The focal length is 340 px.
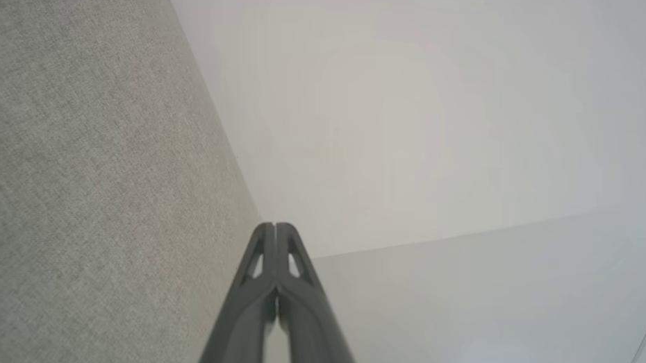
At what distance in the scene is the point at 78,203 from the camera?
0.163 meters

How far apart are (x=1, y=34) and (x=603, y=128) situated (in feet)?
2.386

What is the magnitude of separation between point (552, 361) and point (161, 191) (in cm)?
118.3

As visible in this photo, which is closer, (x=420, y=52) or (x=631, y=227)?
(x=420, y=52)

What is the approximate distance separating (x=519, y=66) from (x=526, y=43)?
34 millimetres

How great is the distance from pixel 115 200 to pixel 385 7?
0.449 metres

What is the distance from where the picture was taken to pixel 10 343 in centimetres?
12.1

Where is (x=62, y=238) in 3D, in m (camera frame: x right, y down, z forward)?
(-0.126, 0.028, 0.151)

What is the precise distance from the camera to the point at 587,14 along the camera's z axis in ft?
1.546

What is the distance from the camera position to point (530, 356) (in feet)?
3.270

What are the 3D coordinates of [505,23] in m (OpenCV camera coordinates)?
(0.248, -0.217, 0.490)

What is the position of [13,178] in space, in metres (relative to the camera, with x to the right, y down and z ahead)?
(-0.135, -0.001, 0.132)

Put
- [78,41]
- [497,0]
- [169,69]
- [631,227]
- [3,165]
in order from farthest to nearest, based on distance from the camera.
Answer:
[631,227]
[497,0]
[169,69]
[78,41]
[3,165]

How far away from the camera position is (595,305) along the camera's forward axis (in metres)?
0.854

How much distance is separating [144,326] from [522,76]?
0.577 meters

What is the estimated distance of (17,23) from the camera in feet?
0.477

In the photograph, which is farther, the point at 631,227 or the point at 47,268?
the point at 631,227

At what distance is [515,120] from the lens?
0.578 metres

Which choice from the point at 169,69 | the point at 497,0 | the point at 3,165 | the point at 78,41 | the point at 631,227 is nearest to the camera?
the point at 3,165

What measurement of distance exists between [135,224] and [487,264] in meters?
0.776

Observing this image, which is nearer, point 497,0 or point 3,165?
point 3,165

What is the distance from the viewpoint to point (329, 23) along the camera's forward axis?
0.501m

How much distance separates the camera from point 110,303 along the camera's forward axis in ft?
0.567
